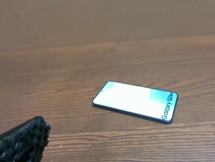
(1) Tell me how long the phone at (136, 102) is, end to end. [mm]
Solution: about 159 mm
